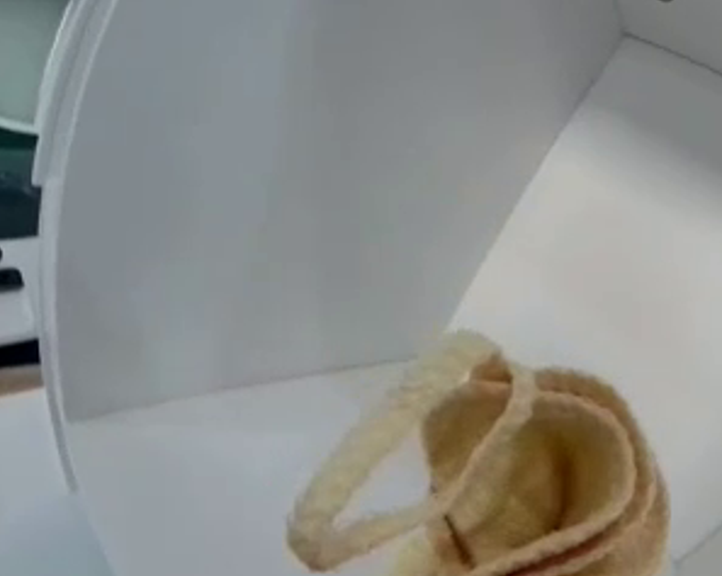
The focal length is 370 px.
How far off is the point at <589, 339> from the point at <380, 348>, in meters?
Around 0.140 meters, point to point.
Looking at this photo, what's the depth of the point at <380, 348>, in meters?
I'd estimate 0.250 meters.
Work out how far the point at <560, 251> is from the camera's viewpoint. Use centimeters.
22.7 centimeters from the camera.
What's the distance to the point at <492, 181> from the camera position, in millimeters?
I'd say 227 millimeters.
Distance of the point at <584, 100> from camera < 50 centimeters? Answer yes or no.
Yes.
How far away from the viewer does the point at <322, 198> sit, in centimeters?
I'd estimate 16.8 centimeters.
